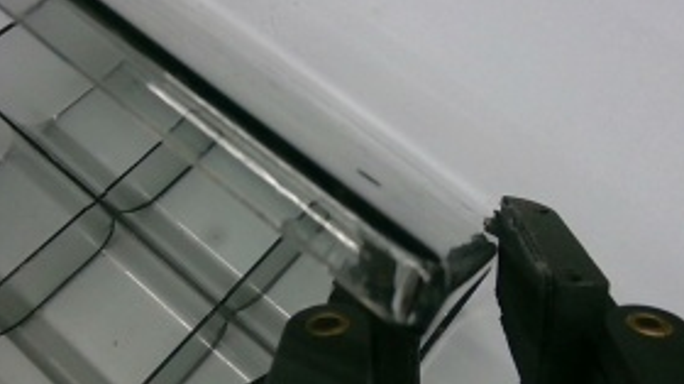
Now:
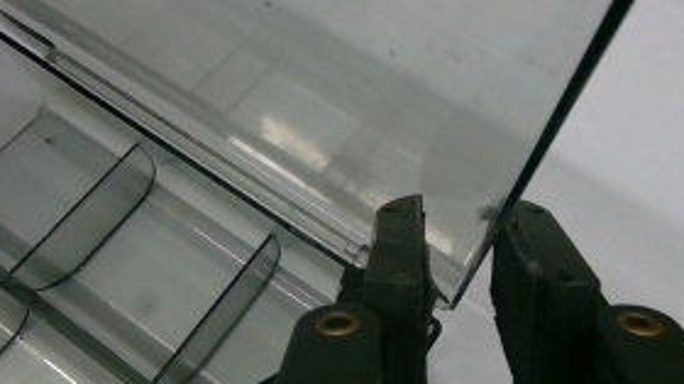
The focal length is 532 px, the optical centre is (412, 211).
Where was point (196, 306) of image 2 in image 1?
[263, 238]
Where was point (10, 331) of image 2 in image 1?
[97, 244]
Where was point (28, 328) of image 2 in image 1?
[112, 244]
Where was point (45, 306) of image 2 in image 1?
[128, 227]
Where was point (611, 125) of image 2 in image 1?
[647, 108]
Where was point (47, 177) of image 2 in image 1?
[132, 115]
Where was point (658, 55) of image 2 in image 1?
out of view
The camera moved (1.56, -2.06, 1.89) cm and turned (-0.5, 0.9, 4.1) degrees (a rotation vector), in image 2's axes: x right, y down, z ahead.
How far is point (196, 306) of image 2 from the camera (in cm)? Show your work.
In image 1: (263, 238)
Lens distortion: small
Corrected for the turn = (263, 238) rotated by (0.5, -0.9, -4.1) degrees = (256, 244)
Shift in y = 244 - 306 = -62 px
Pixels from centre = 244 - 211 = 33 px
Depth = (focal length · move down - pixels from centre · move ahead) / shift = (532 · (-2.06) - 33 · 1.89) / (-62) = (-1095.92 - 62.37) / (-62) = -1158.29 / (-62) = 18.7 cm
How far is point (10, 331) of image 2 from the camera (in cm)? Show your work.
In image 1: (97, 244)
Lens distortion: small
Corrected for the turn = (97, 244) rotated by (0.5, -0.9, -4.1) degrees = (89, 263)
Shift in x = 89 - 10 = 79 px
Pixels from centre = 89 - 412 = -323 px
Depth = (focal length · move right - pixels from centre · move ahead) / shift = (532 · 1.56 - (-323) · 1.89) / 79 = (829.92 - (-610.47)) / 79 = 1440.39 / 79 = 18.2 cm
